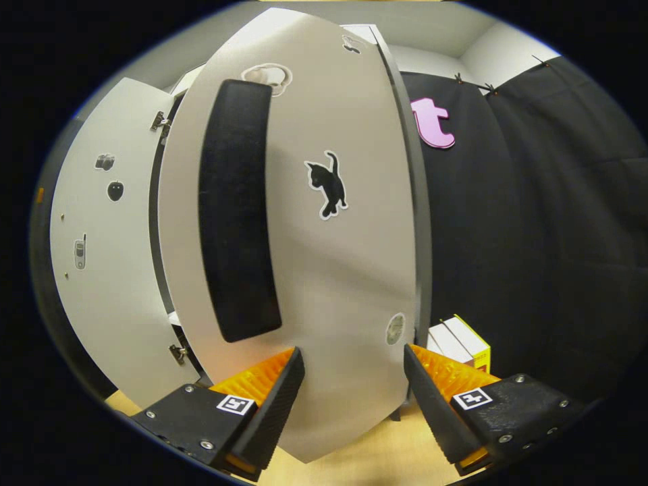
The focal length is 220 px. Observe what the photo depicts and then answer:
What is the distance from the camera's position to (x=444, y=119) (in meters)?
0.638

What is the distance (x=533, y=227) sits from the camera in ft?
1.765

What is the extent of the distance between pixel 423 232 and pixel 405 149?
0.119 m

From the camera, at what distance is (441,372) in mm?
87

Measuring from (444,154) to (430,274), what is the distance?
663 mm

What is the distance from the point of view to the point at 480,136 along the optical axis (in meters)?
0.616

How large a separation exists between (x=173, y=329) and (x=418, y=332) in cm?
48.7

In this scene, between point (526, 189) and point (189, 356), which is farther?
point (526, 189)

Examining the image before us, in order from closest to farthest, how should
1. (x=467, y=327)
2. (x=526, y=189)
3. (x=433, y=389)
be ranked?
(x=433, y=389), (x=467, y=327), (x=526, y=189)

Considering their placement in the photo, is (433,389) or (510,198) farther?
(510,198)

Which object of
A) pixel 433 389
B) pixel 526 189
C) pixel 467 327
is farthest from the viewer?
pixel 526 189

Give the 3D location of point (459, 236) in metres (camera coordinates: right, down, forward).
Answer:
(0.472, -0.029, 0.649)

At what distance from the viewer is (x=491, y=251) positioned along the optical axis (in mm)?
624

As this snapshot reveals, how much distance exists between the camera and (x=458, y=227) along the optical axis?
0.649 m

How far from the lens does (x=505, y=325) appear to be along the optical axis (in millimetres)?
597

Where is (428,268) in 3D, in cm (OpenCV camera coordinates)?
(12.5, 3.4, 23.6)

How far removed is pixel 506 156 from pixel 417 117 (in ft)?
1.411

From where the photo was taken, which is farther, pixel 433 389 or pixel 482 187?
pixel 482 187

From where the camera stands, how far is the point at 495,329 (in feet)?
1.998

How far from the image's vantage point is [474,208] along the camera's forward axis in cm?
63.5

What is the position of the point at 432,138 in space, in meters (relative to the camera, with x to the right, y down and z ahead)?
(0.393, -0.453, 0.649)

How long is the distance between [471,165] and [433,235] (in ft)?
1.199

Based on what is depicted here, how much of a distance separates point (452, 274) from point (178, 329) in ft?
2.783
